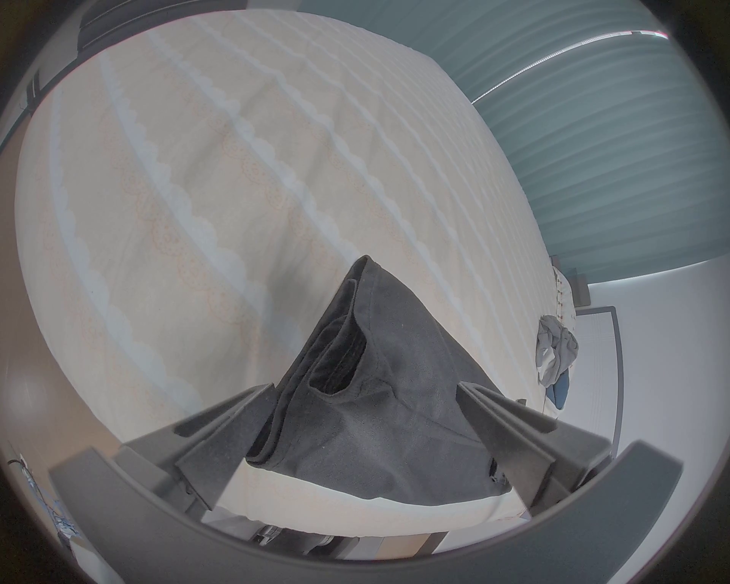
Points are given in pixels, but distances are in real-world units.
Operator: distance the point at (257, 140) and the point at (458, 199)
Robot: 0.291 m
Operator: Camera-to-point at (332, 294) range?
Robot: 0.148 m
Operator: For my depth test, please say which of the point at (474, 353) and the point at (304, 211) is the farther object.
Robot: the point at (474, 353)
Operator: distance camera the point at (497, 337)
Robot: 0.299 m
